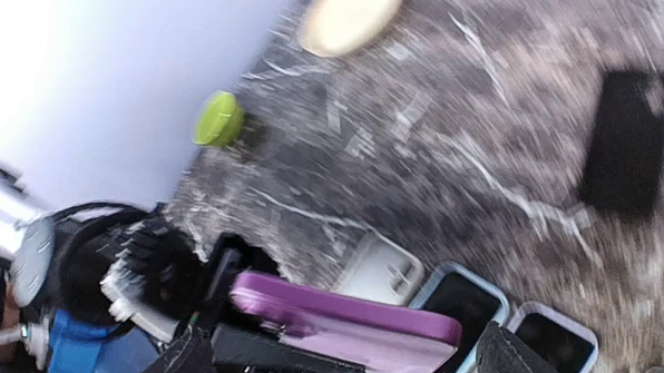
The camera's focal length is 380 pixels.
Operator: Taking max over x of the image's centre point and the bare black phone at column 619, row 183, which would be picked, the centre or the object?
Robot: The object
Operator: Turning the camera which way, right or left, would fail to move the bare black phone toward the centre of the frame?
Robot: Left
